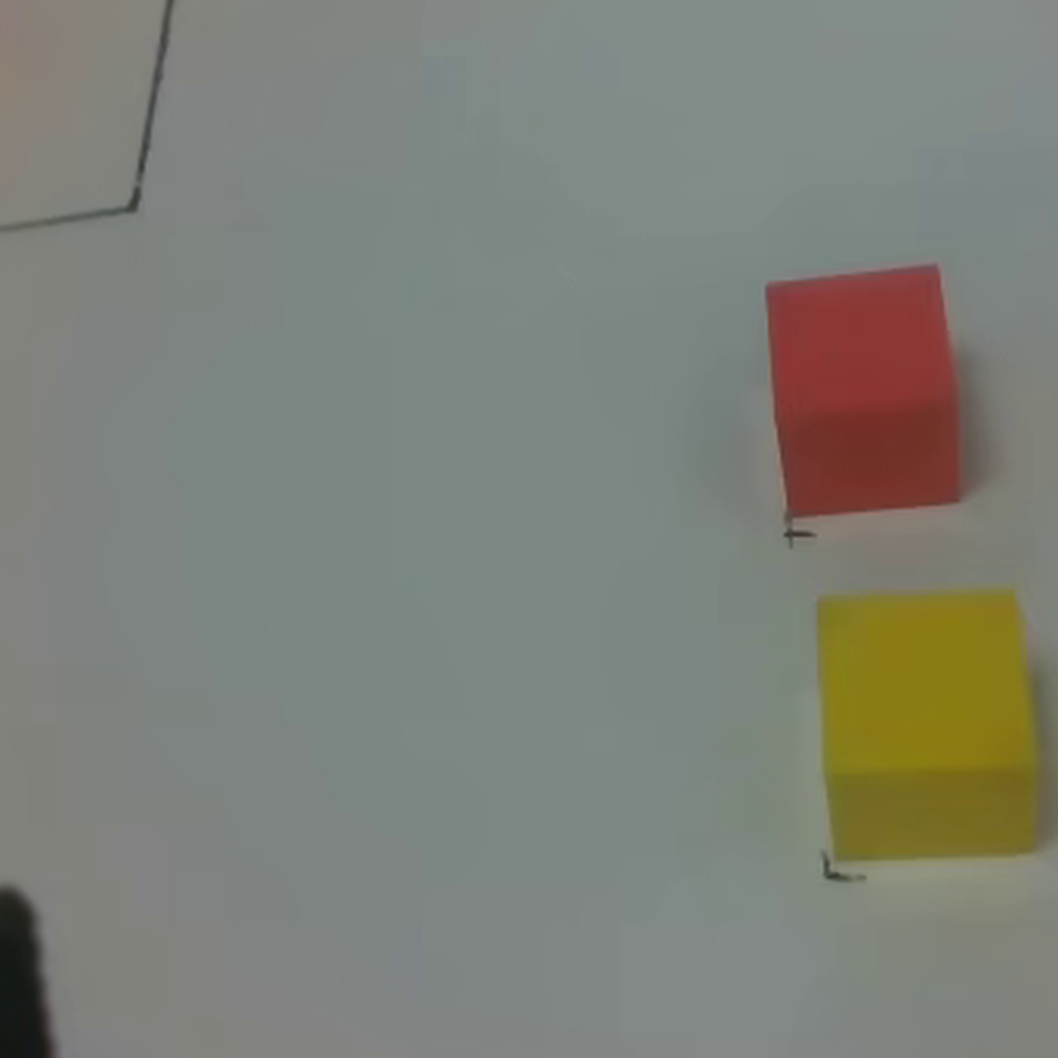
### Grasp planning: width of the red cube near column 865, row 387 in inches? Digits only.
1.5

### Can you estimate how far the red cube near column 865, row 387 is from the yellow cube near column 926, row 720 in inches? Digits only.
3.3

